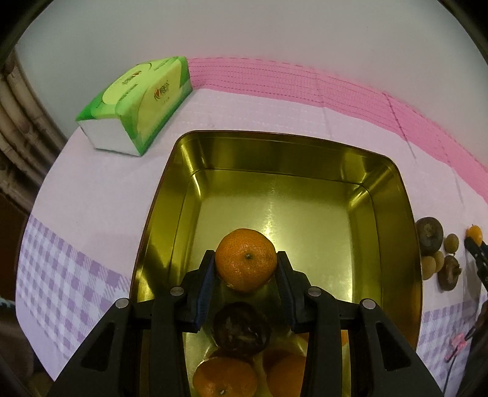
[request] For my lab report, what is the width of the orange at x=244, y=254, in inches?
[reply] 1.4
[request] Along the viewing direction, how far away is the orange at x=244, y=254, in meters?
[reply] 0.105
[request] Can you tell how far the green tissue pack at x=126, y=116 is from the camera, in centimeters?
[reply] 14.1
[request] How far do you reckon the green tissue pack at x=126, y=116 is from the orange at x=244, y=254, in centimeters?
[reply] 16.6
